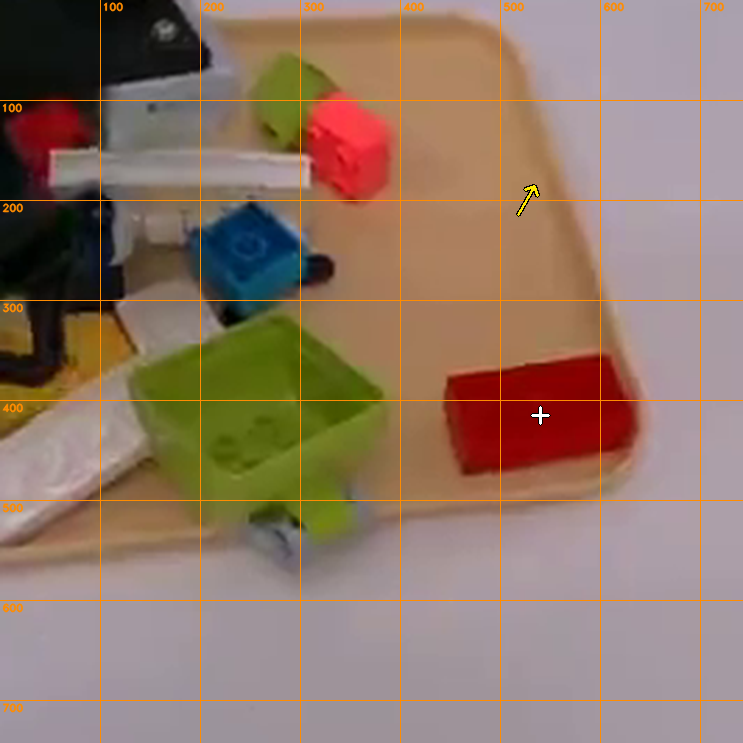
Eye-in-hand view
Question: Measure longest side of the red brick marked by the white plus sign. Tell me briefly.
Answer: around 2.7 inches

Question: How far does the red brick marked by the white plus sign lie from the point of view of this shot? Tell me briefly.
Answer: Approximately 15.7 inches.

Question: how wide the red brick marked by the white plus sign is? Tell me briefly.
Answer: It measures about 1.4 inches.

